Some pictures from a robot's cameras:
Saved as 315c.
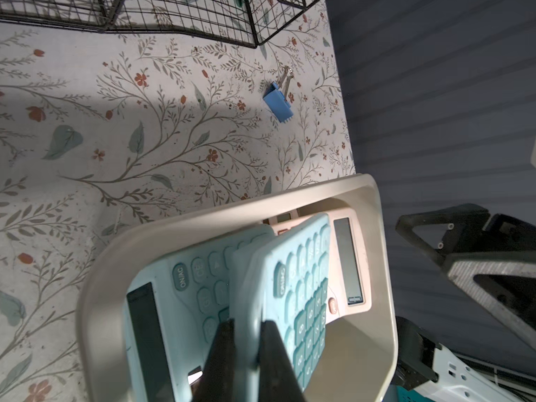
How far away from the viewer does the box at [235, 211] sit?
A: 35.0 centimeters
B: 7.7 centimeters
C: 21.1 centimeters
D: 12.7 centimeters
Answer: D: 12.7 centimeters
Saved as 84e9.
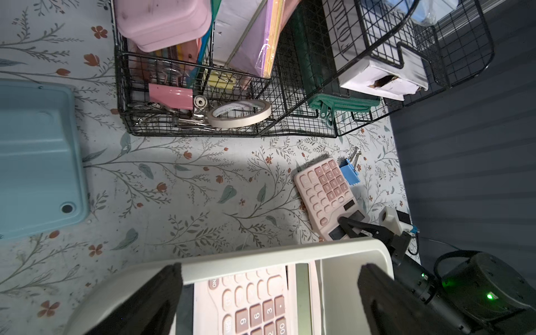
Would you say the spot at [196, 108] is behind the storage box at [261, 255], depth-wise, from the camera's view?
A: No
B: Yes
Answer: B: Yes
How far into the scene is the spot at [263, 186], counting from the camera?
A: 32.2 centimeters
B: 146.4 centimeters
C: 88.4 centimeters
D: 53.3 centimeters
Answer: A: 32.2 centimeters
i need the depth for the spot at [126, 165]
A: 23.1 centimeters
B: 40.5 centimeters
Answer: A: 23.1 centimeters
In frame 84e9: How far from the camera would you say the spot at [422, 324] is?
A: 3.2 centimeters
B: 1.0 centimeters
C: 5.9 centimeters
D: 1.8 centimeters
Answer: C: 5.9 centimeters
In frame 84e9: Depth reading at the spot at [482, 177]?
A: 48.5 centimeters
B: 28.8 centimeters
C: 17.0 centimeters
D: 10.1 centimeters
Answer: A: 48.5 centimeters
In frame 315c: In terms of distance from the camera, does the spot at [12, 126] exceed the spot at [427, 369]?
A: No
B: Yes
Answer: A: No
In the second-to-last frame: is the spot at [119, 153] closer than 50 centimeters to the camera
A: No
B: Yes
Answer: B: Yes
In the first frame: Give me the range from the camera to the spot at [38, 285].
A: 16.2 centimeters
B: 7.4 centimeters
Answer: A: 16.2 centimeters
